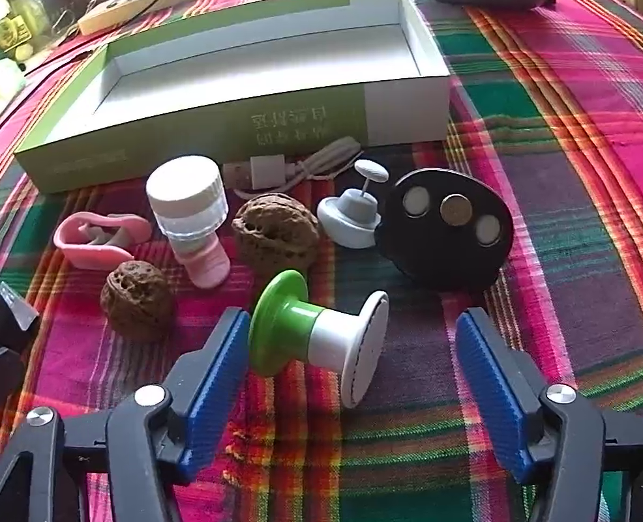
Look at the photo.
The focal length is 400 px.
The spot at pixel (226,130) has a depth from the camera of 17.0 cm.
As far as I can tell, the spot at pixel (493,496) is 9.1 cm from the camera.
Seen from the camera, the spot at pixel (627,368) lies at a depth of 10.1 cm.
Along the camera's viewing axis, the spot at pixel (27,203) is 21.0 cm out.
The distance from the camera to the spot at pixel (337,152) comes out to 16.7 cm.
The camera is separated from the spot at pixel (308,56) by 24.2 cm.
